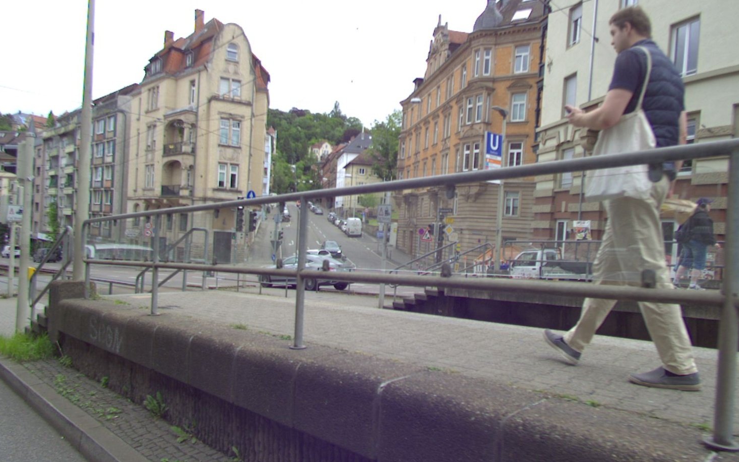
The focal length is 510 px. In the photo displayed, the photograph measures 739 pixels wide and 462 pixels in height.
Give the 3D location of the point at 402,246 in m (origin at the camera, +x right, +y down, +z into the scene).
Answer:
(3.73, 1.80, 57.62)

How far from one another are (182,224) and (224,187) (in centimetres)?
645

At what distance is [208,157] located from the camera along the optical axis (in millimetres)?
41929

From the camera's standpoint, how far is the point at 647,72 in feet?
7.14

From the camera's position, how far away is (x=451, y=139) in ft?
140

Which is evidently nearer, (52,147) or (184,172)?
(184,172)

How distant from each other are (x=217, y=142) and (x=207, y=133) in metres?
1.39

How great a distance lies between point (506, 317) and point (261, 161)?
41.1 m

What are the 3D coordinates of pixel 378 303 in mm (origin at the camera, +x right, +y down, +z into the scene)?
(247, 2104, 15117)

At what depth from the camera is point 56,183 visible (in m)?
73.0

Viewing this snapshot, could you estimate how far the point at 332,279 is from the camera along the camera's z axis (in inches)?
736

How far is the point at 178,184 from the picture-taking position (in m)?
45.6

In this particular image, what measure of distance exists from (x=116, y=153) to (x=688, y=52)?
61863mm

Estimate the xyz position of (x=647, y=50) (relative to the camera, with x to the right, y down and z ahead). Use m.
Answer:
(1.29, -0.81, 2.37)

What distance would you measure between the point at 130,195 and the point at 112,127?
9.71m

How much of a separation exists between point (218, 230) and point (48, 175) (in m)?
48.0

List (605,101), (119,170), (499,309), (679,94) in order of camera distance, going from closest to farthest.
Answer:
(679,94), (605,101), (499,309), (119,170)

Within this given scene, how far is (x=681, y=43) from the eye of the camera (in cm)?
213

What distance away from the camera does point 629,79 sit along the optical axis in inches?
88.1

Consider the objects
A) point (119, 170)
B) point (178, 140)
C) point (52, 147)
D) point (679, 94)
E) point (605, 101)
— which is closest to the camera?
point (679, 94)

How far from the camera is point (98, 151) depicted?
6039 centimetres

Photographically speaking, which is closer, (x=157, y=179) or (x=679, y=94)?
(x=679, y=94)

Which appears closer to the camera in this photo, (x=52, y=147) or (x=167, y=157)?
(x=167, y=157)
